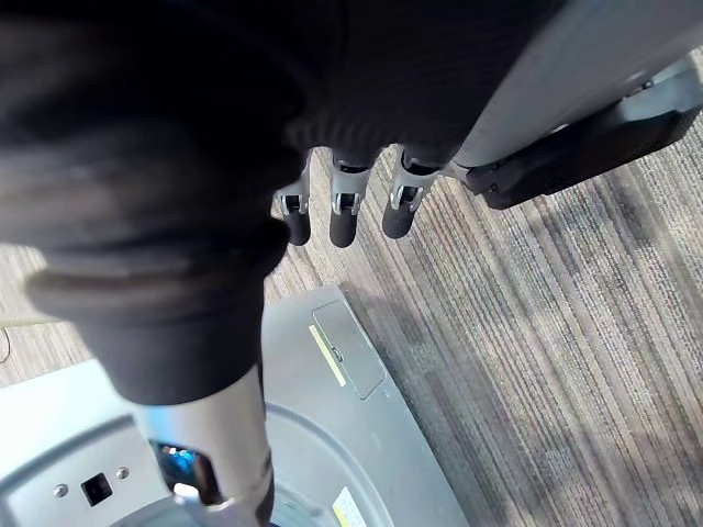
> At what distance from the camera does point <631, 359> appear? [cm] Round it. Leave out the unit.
39
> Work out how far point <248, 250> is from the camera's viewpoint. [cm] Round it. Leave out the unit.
5
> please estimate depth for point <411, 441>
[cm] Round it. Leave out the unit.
49
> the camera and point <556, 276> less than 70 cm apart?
Yes.
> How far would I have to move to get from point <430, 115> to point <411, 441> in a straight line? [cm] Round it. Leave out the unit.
51
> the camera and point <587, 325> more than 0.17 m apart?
Yes.
